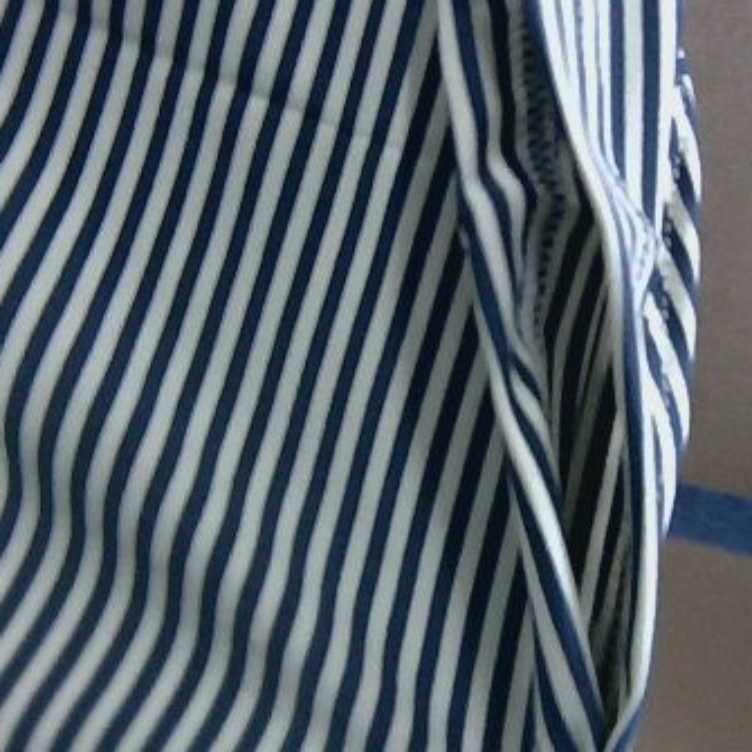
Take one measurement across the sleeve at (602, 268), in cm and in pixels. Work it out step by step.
True span: about 4.0 cm
Edge pixels: (474, 275), (699, 264)
Apparent span = sqrt((699 - 474)^2 + (275 - 264)^2) = 225 px
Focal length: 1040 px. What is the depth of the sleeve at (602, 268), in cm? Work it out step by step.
Distance from the camera = focal length * true span / apparent span = 1040 * 4.0 / 225 = 18.5 cm
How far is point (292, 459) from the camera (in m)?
0.180
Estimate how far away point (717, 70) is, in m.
0.192
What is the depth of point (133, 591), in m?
0.176
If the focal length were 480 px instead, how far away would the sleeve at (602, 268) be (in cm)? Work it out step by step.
Distance from the camera = focal length * true span / apparent span = 480 * 4.0 / 225 = 8.5 cm
